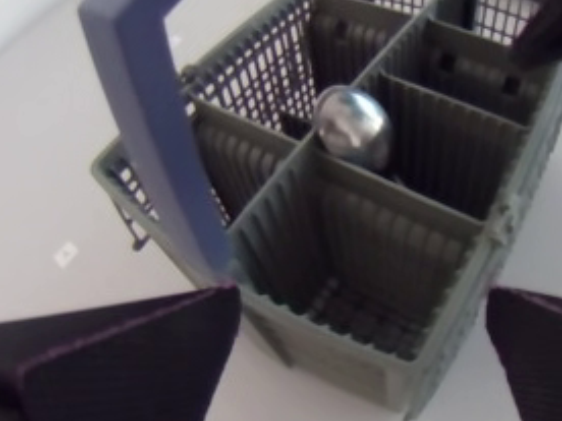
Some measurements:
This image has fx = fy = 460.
What's the range from the camera to the basket seen at (383, 247)? [cm] Answer in JSON.
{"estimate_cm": 18.3}
distance camera pixel (347, 326)
[cm] Answer in JSON.
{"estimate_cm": 23.8}
Tell me how far into the scene pixel (544, 273) sits, measured from the camera. [cm] Answer in JSON.
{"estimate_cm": 23.5}
